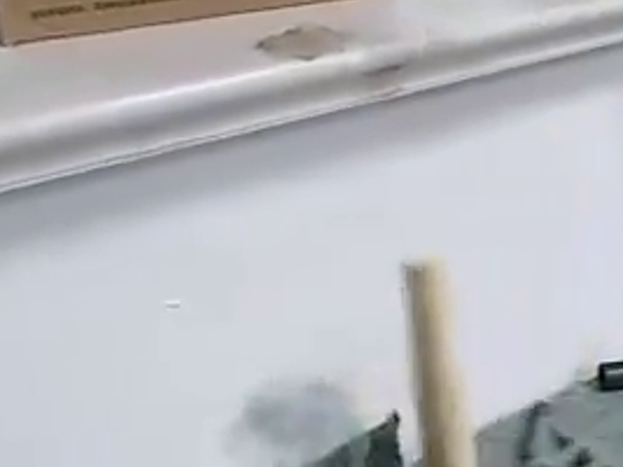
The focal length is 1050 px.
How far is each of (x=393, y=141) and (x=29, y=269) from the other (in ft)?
0.582

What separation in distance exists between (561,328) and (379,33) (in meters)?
0.245

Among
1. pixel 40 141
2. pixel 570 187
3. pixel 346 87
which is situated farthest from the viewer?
pixel 570 187

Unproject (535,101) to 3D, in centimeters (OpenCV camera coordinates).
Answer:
(11.9, -7.1, 55.4)

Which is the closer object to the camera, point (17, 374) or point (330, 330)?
point (17, 374)

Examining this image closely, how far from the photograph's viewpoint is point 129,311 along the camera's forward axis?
18.45 inches

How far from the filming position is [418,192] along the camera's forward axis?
1.748ft

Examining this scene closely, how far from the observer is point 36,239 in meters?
0.435

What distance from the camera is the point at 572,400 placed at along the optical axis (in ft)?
2.141

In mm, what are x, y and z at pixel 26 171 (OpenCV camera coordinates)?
(-102, -22, 402)

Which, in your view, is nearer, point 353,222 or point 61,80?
point 61,80

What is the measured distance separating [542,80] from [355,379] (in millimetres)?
186

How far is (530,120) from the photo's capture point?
1.826 feet

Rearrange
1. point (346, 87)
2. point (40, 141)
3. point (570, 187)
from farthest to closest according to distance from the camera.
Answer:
1. point (570, 187)
2. point (346, 87)
3. point (40, 141)

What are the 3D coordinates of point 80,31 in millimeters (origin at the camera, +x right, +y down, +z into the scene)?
(-96, -85, 471)

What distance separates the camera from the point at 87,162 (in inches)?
16.31

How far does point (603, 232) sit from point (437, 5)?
0.190m

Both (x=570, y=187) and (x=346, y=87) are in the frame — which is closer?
(x=346, y=87)

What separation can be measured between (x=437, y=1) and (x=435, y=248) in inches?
4.96

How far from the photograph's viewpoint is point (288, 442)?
0.545 meters

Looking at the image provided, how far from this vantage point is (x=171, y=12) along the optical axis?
1.593 feet

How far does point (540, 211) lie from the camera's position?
0.585 metres
